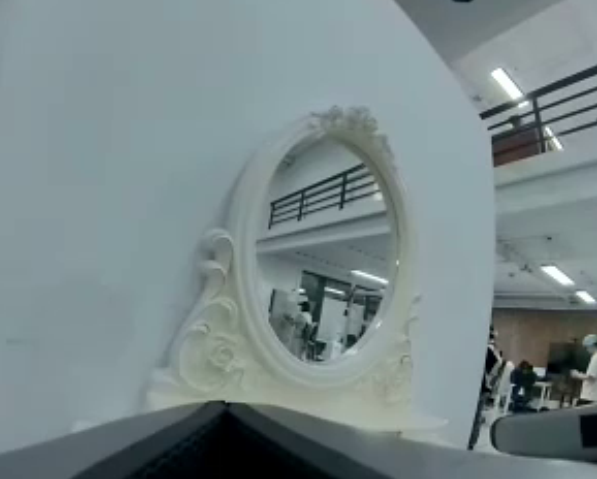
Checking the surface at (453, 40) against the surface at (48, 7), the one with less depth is the surface at (48, 7).
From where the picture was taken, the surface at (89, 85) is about 0.521 metres away.
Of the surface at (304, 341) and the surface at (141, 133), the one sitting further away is the surface at (304, 341).
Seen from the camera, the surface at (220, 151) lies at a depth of 0.662 metres.
